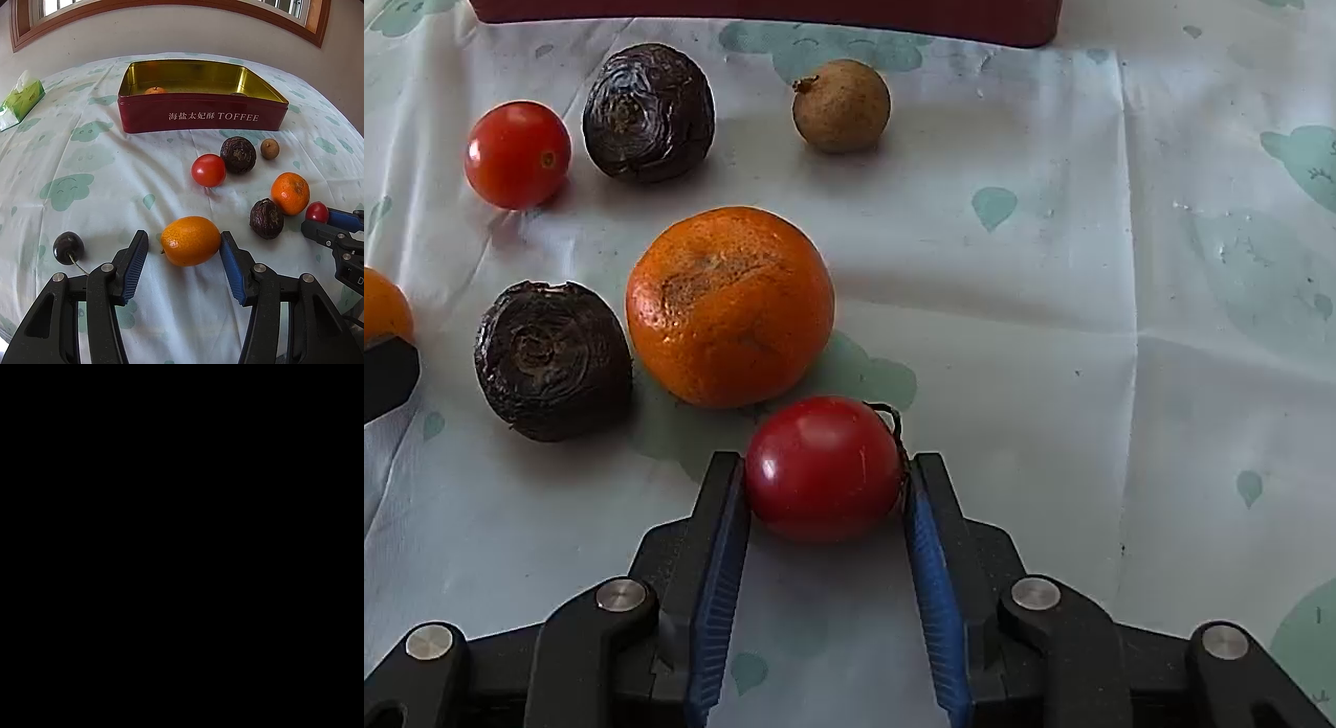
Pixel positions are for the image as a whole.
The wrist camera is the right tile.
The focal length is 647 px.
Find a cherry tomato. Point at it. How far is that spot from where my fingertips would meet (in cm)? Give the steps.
Where the fingertips would meet: at (829, 486), depth ~ 12.9 cm
Cherry tomato: at (821, 467), depth ~ 10.7 cm
Ahead = object depth - fingertip depth = 10.7 - 12.9 = -2.2 cm
Right of the fingertips ~ -0.1 cm
Down from the fingertips ~ -1.0 cm
Straight-line distance = sqrt(ahead**2 + right**2 + down**2) = sqrt((-2.2)**2 + (-0.1)**2 + (-1.0)**2) = 2.4 cm
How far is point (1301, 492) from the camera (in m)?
0.118
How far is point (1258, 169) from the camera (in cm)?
16.3
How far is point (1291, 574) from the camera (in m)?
0.109
